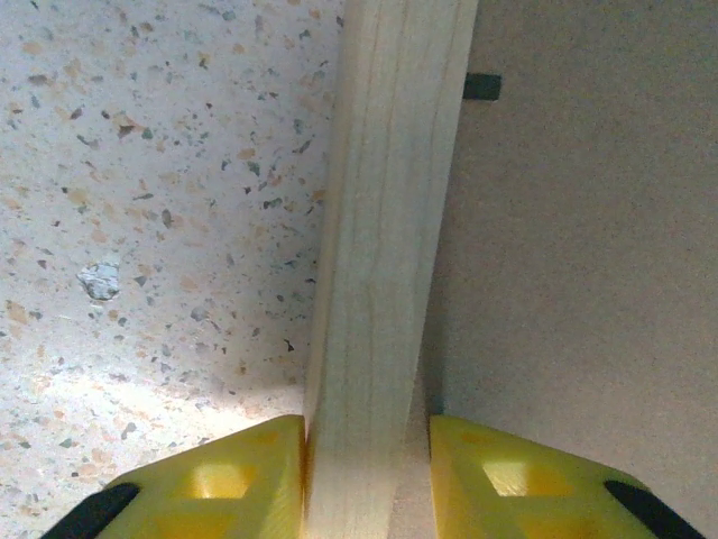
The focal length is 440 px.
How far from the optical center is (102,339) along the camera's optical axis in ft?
0.317

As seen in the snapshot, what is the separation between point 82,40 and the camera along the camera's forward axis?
0.082 meters

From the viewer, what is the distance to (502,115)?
0.094m

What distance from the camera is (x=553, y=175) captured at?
0.099 meters

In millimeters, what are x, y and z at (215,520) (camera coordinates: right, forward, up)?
(-19, 58, -33)

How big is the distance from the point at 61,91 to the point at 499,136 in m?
0.089

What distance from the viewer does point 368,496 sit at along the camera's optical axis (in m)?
0.087

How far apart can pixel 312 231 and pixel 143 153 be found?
0.038 m

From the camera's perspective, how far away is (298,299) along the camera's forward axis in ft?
0.333

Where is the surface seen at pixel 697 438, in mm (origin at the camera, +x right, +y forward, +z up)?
(99, 127, -48)

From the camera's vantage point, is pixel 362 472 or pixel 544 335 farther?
pixel 544 335

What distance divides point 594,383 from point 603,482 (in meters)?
0.060

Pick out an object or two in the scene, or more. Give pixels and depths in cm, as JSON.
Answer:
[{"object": "wood rail", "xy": [387, 224], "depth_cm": 7.4}]

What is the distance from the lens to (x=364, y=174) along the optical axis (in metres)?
0.071

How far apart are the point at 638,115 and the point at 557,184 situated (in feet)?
0.079

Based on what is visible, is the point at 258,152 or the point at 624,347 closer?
the point at 258,152

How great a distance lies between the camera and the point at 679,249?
0.359ft
